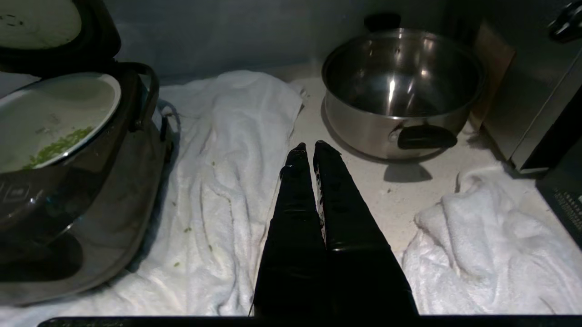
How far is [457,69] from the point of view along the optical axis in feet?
1.643

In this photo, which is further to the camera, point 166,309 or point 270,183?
point 270,183

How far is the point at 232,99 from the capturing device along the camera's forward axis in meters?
0.593

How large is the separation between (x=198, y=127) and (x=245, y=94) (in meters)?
0.115

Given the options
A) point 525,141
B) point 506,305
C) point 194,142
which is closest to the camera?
point 506,305

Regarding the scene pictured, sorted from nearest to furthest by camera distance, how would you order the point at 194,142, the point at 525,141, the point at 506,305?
the point at 506,305 → the point at 525,141 → the point at 194,142

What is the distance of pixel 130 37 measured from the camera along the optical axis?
2.016ft

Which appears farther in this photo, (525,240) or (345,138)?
(345,138)

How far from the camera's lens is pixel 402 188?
1.521ft

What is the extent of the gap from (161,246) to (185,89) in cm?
37.8

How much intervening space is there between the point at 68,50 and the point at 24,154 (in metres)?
0.185

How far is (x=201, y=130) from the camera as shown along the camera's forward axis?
57.1 centimetres

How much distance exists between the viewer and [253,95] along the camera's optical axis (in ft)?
1.972

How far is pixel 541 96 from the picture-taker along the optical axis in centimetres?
37.0

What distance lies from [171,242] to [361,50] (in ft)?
1.555

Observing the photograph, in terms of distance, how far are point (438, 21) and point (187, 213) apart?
628 mm

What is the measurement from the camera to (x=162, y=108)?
0.593 metres

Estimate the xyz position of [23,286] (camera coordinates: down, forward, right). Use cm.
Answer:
(13.9, 33.5, -30.9)

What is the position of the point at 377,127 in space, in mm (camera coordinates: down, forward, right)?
(-56, 432, 126)

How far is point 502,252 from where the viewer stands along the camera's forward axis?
13.50 inches

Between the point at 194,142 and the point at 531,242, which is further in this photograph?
the point at 194,142

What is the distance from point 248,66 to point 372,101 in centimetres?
30.4

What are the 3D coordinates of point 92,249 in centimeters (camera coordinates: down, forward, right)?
(9.6, 33.6, -23.2)
